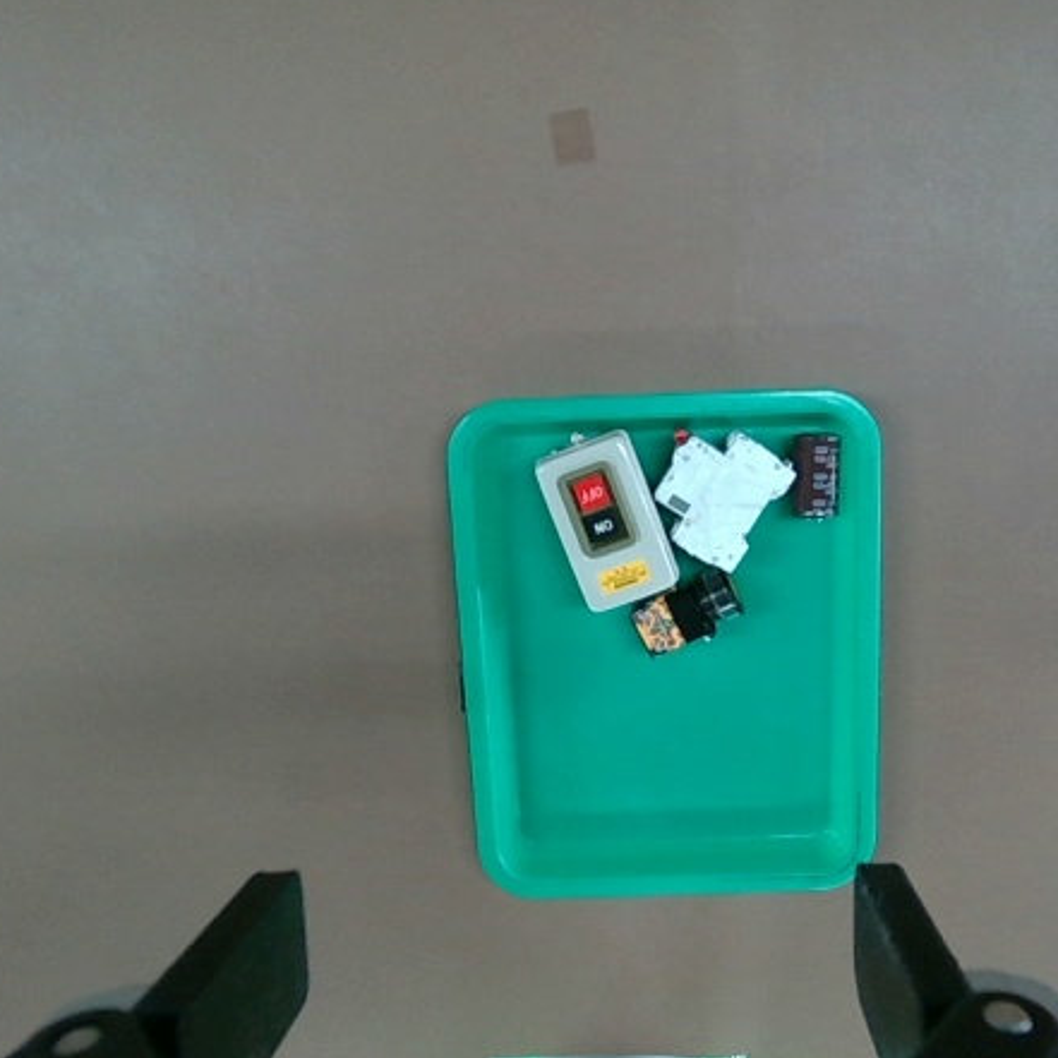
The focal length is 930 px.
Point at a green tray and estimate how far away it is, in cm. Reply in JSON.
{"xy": [701, 768], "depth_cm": 62.8}
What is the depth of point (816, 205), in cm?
55.3
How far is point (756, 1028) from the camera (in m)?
0.672
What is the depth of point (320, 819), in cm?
64.0
